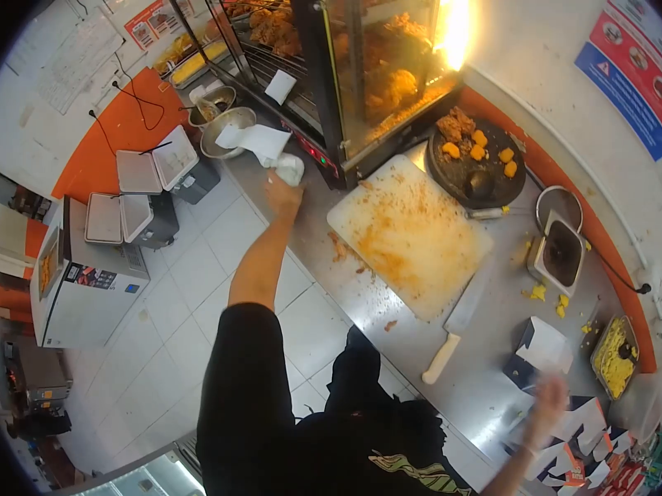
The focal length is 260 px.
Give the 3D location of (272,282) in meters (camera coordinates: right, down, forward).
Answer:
(-0.093, 0.054, 0.395)

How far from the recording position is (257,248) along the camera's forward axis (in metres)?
0.42

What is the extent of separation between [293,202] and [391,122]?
11.41 inches

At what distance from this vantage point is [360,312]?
0.57 m

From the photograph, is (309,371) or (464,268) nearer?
(464,268)

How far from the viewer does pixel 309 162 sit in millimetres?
676

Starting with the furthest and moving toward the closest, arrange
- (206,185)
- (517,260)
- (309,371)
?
(206,185) → (309,371) → (517,260)

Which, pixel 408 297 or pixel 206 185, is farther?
pixel 206 185

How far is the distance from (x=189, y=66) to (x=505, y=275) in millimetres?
1514

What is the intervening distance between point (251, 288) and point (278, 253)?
12.0cm

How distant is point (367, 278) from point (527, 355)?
44.2 cm

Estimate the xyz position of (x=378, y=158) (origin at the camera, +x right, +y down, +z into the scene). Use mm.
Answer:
(118, -227, 609)

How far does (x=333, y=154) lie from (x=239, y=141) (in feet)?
1.15

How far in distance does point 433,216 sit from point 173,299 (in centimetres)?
162.3

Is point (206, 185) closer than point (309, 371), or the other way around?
point (309, 371)

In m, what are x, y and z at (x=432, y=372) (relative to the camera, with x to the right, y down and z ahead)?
(0.228, 0.288, 0.499)

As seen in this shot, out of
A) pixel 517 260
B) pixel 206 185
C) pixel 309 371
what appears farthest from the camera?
pixel 206 185

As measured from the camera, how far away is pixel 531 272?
1.708 ft

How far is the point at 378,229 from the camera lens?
1.947 feet

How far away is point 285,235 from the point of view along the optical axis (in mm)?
494

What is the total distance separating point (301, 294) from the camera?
4.584 feet

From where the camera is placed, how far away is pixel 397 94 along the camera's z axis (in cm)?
45.1

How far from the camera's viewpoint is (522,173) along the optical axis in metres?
0.54
